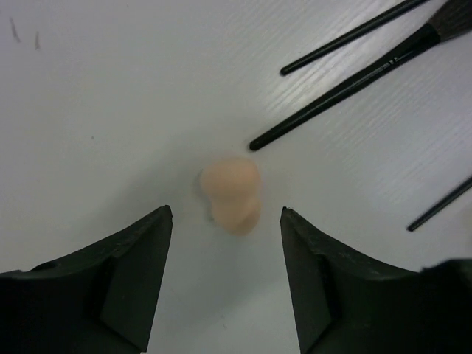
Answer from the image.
**Which way, rightward or leftward in the camera's view, must the peach sponge @ (232,195) be slid to knock into the black brush @ (346,84)?**
Rightward.

**With the camera's leftward direction counted as positive, is the sideways correction the gripper needs to line up with the black brush @ (346,84) negative or positive?**
Negative.

